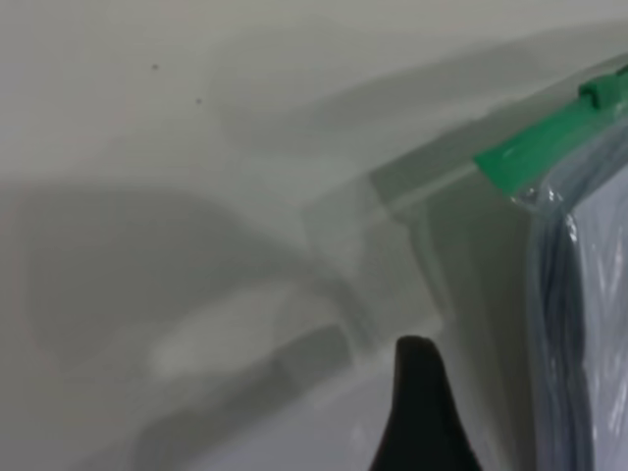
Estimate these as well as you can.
Question: In three-dimensional space, how far apart are the spot at pixel (397, 183) and the spot at pixel (465, 266), in centimetres? Roughly is fine. Number only.
Answer: 3

Question: If I'm looking through this camera, how far away is the spot at pixel (465, 266), in centimetres? Roughly is fine. Number only.
Answer: 18

Question: The spot at pixel (84, 320) is how far from the camera, in centimetres? Roughly is fine. Number only.
Answer: 13

Question: Is it the case that the spot at pixel (400, 79) lies farther from the camera than the spot at pixel (230, 156)?
Answer: yes

Question: Can you measure the spot at pixel (84, 320) to the spot at pixel (183, 423), in centimetres? Roughly is fine. Number only.
Answer: 3

Question: How much extra depth does the spot at pixel (397, 183) have over the spot at pixel (183, 423), in centimetres? Roughly is fine. Number only.
Answer: 3

Question: In this photo, does the spot at pixel (455, 375) lie less than 10 centimetres from the point the shot was taken from?
Answer: no

Question: In three-dimensional space, how far apart are the spot at pixel (400, 79) and the spot at pixel (455, 375), in centimetres? Roughly is fine. Number only.
Answer: 9

